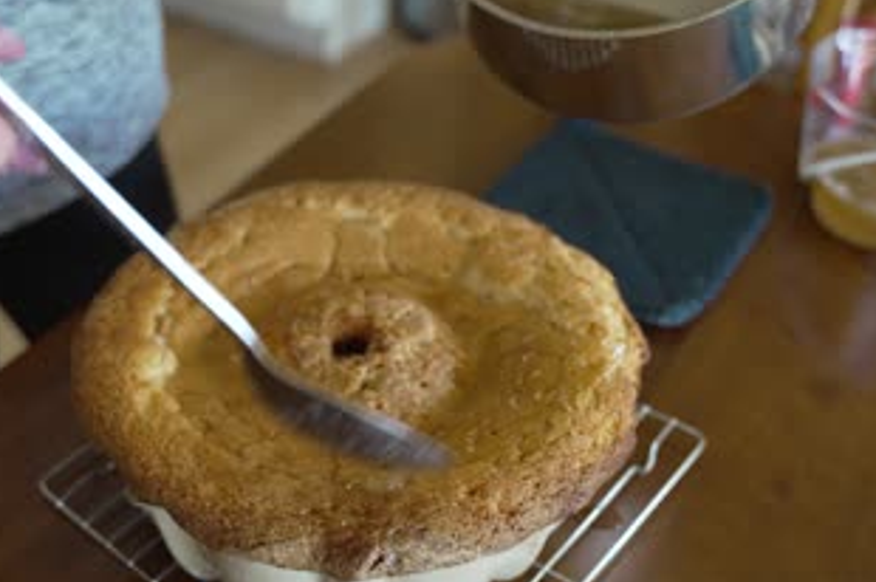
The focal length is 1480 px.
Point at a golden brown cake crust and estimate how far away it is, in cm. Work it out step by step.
Location: (380, 346)
Edges: (74, 385), (640, 374)
Span in the image = sqrt((640 - 74)^2 + (385 - 374)^2) = 566 px
Real span ≈ 26.5 cm
Distance = focal length * real span / span in the image = 1480 * 26.5 / 566 = 69.3 cm
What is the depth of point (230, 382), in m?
0.70
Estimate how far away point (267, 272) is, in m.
0.76
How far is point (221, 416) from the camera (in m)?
0.68
